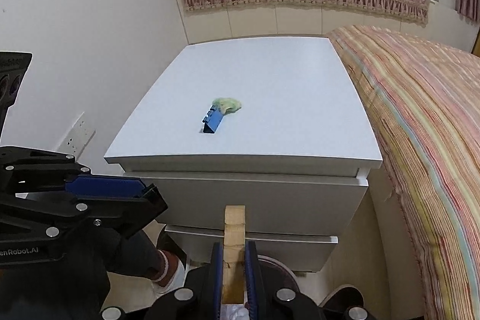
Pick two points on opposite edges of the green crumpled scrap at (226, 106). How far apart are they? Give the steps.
Real span ≈ 3.7 cm
Edge pixels: (212, 106), (241, 106)
Span in pixels = 241 − 212 = 29 px
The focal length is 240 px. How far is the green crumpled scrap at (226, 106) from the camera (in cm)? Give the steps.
Distance = focal length × real span ÷ span in pixels = 240 × 3.7 ÷ 29 = 30.6 cm
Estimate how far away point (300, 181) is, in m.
0.271
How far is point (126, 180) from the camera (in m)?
0.162
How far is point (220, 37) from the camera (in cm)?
152.5
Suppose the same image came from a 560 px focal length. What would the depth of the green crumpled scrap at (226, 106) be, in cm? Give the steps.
Distance = focal length × real span ÷ span in pixels = 560 × 3.7 ÷ 29 = 71.4 cm
